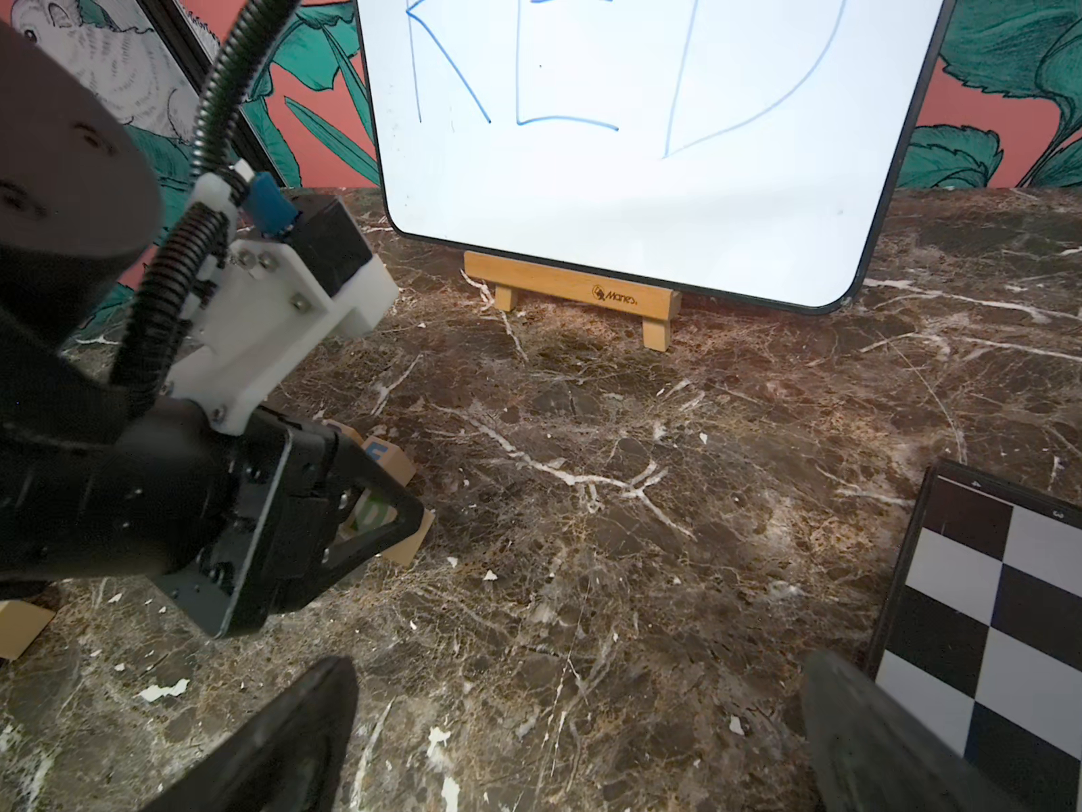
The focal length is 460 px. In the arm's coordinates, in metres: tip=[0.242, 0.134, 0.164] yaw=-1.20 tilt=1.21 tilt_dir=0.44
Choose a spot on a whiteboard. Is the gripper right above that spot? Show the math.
Whiteboard: at (669, 142)
Spot straight below the gripper: (629, 780)
Gap right in the image ≈ 0.061 m
Gap up in the image ≈ 0.308 m
Image right, in the arm's axes = (cos(yaw), sin(yaw)) = (cos(-1.20), sin(-1.20)) = (0.362, -0.932)
Image up, in the arm's axes = (-sin(yaw), cos(yaw)) = (0.932, 0.362)
Move = gap right * image right + gap up * image up = 0.061 * (0.362, -0.932) + 0.308 * (0.932, 0.362) = (0.309, 0.055) m
Goal = tip + move = (0.242, 0.134) + (0.309, 0.055) = (0.551, 0.189) m
Distance to move = sqrt(0.309^2 + 0.055^2) = 0.314 m
Lined up (within 0.02 m)? 0.314 >= 0.02, so no
